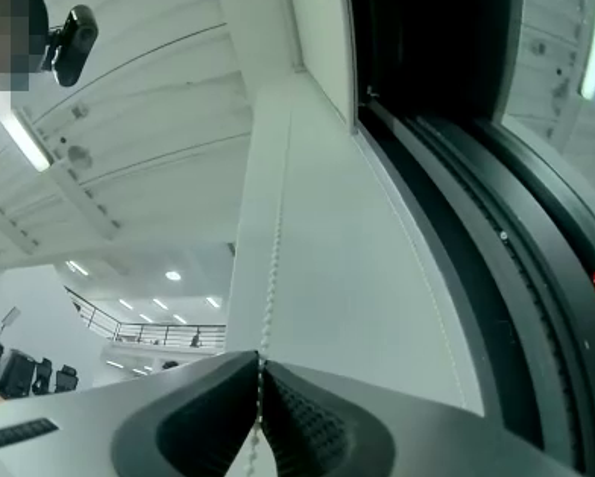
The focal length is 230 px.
What is the distance between the camera and the surface at (304, 309) (cm)?
about 23.7 centimetres

Between the surface at (263, 125) and the surface at (160, 116), which is at greater depth?
the surface at (160, 116)

depth of the surface at (219, 205)
Report lengths in cm.
about 177.3 centimetres

